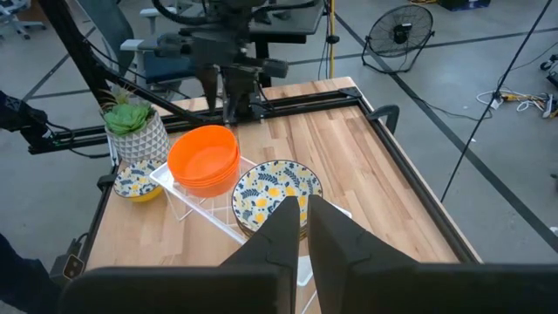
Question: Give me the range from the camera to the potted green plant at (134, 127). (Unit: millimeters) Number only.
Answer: 676

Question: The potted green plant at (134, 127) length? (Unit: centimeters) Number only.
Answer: 18.5

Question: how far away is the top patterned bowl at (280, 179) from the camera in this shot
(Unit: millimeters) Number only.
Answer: 431

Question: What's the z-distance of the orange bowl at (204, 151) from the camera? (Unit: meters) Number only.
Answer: 0.529

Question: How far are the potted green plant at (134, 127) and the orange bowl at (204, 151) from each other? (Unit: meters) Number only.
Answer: 0.259

